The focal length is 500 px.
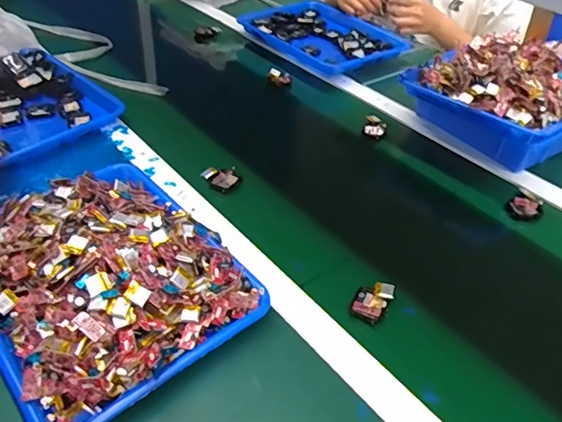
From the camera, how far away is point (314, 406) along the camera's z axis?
0.485m

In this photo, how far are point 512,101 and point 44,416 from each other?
677mm

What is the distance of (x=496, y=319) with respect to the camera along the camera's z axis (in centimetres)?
81.0

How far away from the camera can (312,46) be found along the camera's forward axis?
3.335ft

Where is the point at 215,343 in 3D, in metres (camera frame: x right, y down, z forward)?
(-0.064, 0.129, 0.483)

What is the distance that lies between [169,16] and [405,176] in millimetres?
879

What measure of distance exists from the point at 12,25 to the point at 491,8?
959mm

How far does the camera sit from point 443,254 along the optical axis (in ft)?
2.820

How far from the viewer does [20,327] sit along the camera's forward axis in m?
0.485

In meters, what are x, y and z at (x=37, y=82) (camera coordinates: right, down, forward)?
(-0.425, -0.224, 0.865)

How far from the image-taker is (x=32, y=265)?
517 millimetres

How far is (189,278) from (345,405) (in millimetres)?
204

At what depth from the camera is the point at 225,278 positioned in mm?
531

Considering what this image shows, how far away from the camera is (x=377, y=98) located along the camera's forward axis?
93.1 centimetres

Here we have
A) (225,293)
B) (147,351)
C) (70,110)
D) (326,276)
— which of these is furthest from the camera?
(70,110)

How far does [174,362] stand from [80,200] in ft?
0.783

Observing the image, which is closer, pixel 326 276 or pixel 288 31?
pixel 326 276

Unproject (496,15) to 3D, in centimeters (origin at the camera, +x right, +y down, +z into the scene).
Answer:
(45.6, -41.2, 104.5)

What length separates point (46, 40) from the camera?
1082 mm

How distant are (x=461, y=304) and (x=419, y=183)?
220 millimetres

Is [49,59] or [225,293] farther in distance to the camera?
[49,59]

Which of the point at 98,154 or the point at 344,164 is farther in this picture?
the point at 344,164

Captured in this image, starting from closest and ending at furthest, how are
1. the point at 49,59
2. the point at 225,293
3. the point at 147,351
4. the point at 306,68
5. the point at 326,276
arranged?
1. the point at 147,351
2. the point at 225,293
3. the point at 326,276
4. the point at 49,59
5. the point at 306,68
